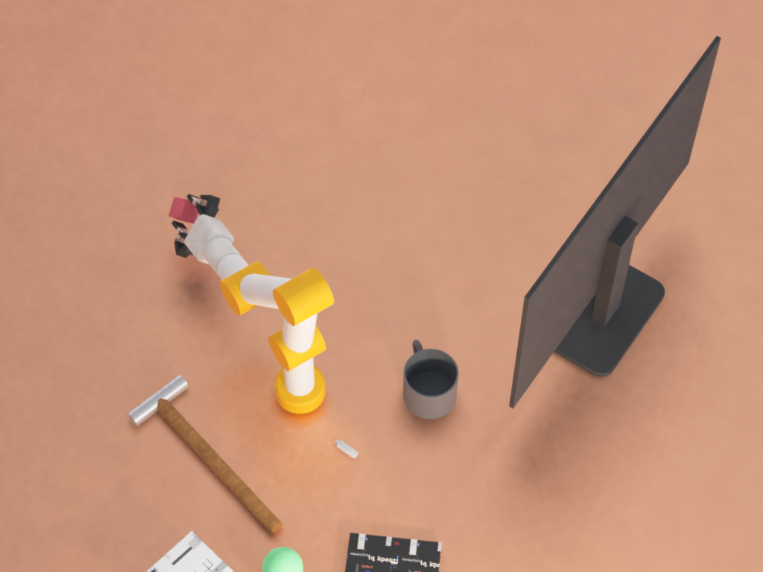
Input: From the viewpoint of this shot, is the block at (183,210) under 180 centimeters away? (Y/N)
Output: N
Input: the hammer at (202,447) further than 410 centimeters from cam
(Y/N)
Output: N
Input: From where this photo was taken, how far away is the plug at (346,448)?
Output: 318 centimeters
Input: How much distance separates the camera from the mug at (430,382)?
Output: 325 centimeters
